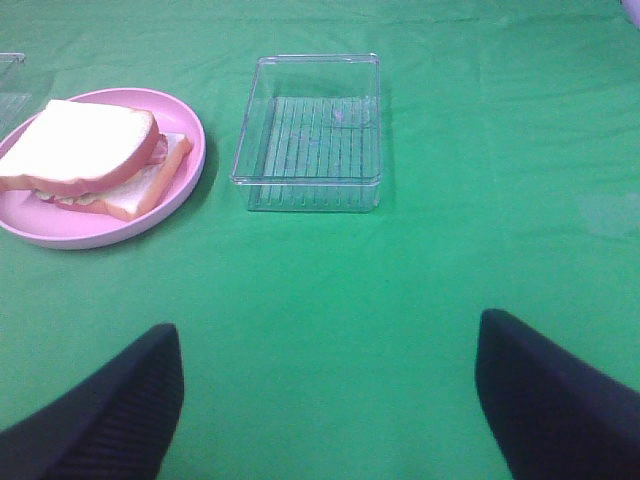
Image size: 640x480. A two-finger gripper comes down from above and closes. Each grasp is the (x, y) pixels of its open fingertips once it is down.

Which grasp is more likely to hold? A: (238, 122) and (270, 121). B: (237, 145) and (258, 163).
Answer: A

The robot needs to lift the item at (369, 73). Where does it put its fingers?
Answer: [[234, 134], [270, 135]]

